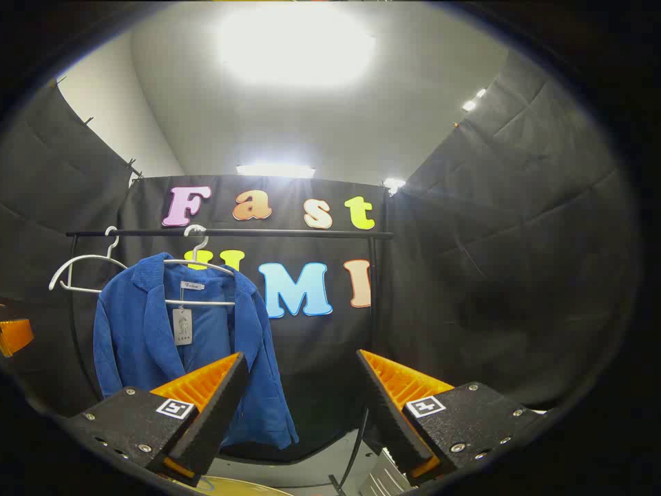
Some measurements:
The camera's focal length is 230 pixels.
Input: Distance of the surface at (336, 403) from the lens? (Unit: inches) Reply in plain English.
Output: The surface at (336, 403) lies at roughly 33.6in from the camera.
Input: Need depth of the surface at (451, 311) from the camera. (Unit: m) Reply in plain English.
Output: Measured from the camera, the surface at (451, 311) is 0.761m away.
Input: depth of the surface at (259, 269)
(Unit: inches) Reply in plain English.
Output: In this image, the depth of the surface at (259, 269) is roughly 41.6in.
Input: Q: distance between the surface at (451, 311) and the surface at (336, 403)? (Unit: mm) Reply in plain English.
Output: The vector from the surface at (451, 311) to the surface at (336, 403) has a length of 739mm.
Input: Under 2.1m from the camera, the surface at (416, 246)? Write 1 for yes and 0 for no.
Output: 1
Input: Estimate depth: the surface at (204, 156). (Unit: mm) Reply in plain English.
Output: The depth of the surface at (204, 156) is 2382mm.
